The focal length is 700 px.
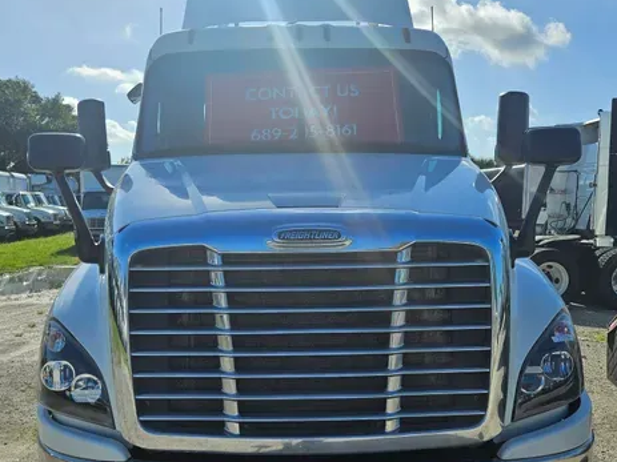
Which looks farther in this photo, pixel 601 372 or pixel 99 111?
pixel 601 372

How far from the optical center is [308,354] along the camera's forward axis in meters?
2.62

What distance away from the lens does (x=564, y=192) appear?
1436 centimetres

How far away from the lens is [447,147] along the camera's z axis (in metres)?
4.01

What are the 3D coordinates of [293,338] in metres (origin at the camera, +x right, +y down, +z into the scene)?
(-0.06, 0.41, 2.66)

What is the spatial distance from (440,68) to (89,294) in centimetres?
254

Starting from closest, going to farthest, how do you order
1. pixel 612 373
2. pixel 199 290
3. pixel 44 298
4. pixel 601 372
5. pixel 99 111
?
pixel 199 290 < pixel 99 111 < pixel 612 373 < pixel 601 372 < pixel 44 298

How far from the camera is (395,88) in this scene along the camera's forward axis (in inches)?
164

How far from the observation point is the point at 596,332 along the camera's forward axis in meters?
9.04

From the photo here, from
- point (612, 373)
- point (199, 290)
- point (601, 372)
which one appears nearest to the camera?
point (199, 290)

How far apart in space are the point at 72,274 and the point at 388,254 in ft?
5.17

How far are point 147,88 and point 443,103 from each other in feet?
5.80

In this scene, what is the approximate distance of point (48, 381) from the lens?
2762mm

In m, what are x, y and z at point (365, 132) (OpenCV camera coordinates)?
(0.32, -0.56, 3.96)

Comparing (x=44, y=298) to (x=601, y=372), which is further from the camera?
(x=44, y=298)

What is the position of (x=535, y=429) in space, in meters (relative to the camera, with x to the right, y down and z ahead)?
(0.88, 0.77, 2.70)

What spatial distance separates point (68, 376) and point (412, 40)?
9.38 ft

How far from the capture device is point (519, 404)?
271 centimetres

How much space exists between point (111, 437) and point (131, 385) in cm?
22

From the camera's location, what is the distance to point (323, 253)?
2576mm

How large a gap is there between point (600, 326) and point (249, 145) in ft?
23.9

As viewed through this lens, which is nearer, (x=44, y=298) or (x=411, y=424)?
(x=411, y=424)

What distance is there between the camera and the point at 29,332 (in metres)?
8.71
